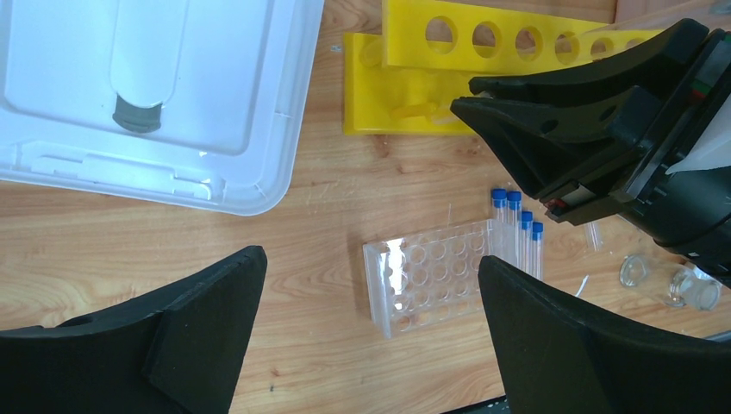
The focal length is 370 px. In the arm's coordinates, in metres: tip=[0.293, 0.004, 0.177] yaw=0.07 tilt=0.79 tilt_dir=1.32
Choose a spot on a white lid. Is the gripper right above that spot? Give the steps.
White lid: at (209, 58)
Going straight down, the gripper lands at: (311, 207)
Gap right in the image ≈ -0.074 m
Gap up in the image ≈ 0.109 m
Image right, in the arm's axes = (cos(yaw), sin(yaw)) = (cos(0.07), sin(0.07)) = (0.998, 0.070)
Image up, in the arm's axes = (-sin(yaw), cos(yaw)) = (-0.070, 0.998)
Move = gap right × image right + gap up × image up = -0.074 × (0.998, 0.070) + 0.109 × (-0.070, 0.998) = (-0.081, 0.104) m
Target = tip + move = (0.293, 0.004) + (-0.081, 0.104) = (0.212, 0.108) m
Distance to move = √((-0.081)² + 0.104²) = 0.132 m
Lined up (within 0.02 m)? 0.132 ≥ 0.02, so no
